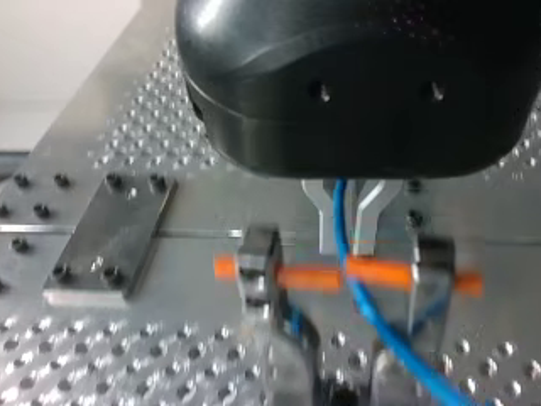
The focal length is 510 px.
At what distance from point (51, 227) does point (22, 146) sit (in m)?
1.485

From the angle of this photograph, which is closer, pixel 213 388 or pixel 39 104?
pixel 213 388

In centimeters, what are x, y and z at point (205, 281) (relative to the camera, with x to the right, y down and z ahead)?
(-3.7, 4.5, 29.3)

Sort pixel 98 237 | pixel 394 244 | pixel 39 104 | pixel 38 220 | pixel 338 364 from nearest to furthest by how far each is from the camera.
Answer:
pixel 338 364 < pixel 394 244 < pixel 98 237 < pixel 38 220 < pixel 39 104

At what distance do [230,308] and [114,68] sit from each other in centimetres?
30.8

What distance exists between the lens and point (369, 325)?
257 mm

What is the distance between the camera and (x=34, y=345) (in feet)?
0.907

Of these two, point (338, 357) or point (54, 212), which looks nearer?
point (338, 357)

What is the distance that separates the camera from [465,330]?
0.248 m

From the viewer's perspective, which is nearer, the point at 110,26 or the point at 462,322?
the point at 462,322

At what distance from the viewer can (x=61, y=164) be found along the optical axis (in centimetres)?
39.2

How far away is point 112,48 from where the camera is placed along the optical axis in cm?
52.6

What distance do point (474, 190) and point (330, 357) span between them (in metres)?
0.150

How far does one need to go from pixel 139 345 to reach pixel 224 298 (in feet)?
0.160

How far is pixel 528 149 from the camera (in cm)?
34.1

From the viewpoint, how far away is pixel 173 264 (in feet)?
1.002

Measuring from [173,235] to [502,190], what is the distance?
20.9 cm

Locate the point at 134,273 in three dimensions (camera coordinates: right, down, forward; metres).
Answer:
(-0.077, 0.040, 0.299)

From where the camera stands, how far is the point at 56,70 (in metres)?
1.715

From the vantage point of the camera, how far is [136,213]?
33.6cm

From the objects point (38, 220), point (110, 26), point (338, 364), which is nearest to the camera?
point (338, 364)

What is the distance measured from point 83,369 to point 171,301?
5.4cm

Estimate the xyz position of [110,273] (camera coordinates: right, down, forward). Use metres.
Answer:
(-0.090, 0.040, 0.299)
